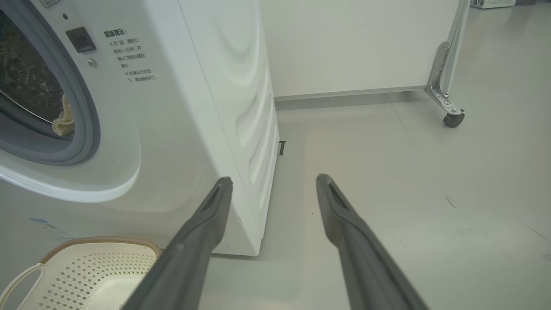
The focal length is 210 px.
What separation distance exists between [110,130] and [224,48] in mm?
192

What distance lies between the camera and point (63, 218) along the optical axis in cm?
47.4

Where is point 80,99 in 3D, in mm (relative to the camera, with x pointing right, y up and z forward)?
(-234, 66, 251)

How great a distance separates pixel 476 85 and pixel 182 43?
124.5 centimetres

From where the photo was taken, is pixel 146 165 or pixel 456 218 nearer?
pixel 146 165

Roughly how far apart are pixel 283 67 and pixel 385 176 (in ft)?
1.765

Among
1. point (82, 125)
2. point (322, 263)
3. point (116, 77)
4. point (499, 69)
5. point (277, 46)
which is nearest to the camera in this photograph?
point (116, 77)

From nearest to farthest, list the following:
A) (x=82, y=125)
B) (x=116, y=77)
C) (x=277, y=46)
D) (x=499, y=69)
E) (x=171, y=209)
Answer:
(x=116, y=77) < (x=82, y=125) < (x=171, y=209) < (x=277, y=46) < (x=499, y=69)

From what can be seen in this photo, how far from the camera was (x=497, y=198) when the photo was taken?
51.3 centimetres

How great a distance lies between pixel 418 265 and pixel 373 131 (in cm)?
48.2

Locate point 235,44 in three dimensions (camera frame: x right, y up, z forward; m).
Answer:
(-0.064, 0.177, 0.345)

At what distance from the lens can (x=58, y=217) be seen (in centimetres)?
47.1

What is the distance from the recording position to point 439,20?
0.692m

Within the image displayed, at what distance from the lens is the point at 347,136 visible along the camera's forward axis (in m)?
0.788

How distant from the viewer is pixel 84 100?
252 mm

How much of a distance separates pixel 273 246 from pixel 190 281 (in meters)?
0.482

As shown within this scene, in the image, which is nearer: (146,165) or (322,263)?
(146,165)

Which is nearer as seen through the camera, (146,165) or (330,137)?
(146,165)

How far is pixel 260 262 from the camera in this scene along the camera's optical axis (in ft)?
1.590

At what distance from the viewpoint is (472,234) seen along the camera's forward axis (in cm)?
45.9

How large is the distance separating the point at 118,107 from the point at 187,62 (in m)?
0.113

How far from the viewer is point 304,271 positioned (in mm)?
458

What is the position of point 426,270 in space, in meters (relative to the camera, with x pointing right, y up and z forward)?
(0.306, -0.235, 0.422)
